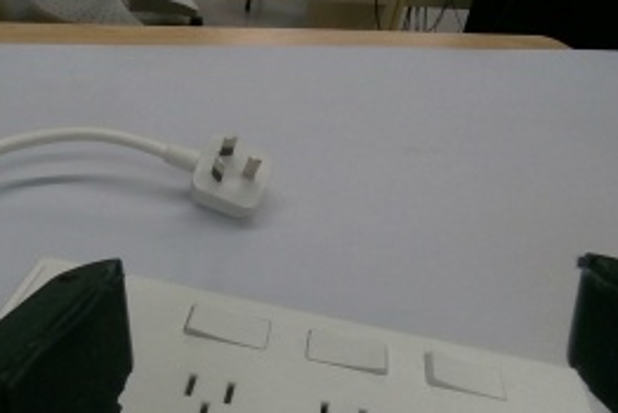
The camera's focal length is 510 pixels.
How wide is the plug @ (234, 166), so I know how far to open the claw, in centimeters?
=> Probably around 3.5 centimeters.
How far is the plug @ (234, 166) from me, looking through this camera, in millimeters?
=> 261 millimeters or so.
